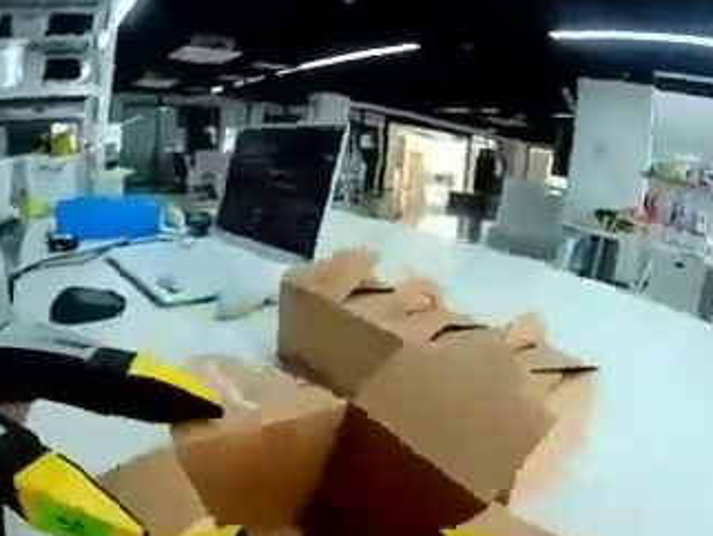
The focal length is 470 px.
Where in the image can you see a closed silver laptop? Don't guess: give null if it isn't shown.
null

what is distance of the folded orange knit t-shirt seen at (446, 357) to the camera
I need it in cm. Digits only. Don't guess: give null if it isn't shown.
null

Compute the depth of the mouse in camera coordinates. I need it in cm. Digits only. Don't guess: give null if it isn't shown.
49.2

